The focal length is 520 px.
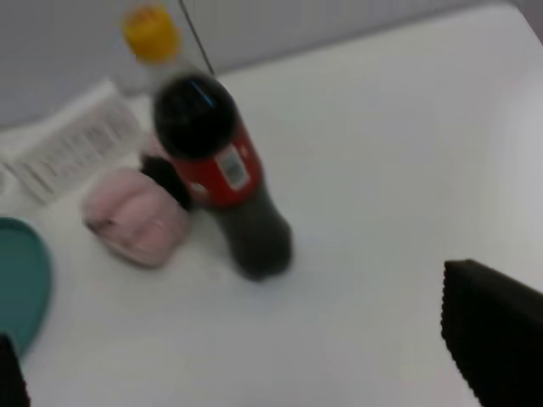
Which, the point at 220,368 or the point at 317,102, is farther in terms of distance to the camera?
the point at 317,102

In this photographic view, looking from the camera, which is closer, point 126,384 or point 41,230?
point 126,384

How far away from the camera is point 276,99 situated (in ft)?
1.97

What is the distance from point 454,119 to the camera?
1.656 feet

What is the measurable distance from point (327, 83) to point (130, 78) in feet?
0.95

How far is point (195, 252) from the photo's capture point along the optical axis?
1.598 ft

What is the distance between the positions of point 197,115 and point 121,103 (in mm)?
337

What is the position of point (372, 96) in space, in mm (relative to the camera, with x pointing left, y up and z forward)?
(-107, 116, 559)

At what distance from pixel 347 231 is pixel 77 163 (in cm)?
35.7

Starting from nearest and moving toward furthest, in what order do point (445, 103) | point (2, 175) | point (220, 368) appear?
point (220, 368), point (445, 103), point (2, 175)

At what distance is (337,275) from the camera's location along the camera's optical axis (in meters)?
0.43

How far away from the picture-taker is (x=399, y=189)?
1.530ft

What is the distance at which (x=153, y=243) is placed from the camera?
481 mm

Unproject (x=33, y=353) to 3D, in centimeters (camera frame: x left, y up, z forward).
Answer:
(21.3, -13.3, 46.4)

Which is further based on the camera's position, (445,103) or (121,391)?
(445,103)

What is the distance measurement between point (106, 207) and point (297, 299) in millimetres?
198

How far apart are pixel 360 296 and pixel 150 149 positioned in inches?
10.49

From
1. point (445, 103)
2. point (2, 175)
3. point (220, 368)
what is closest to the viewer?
point (220, 368)

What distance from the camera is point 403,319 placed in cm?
38.7

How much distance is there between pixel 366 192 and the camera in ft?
1.55

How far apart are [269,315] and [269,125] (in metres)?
0.23

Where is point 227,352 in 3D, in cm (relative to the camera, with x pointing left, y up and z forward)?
(3.6, -11.7, 41.0)

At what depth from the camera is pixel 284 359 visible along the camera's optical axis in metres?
0.39
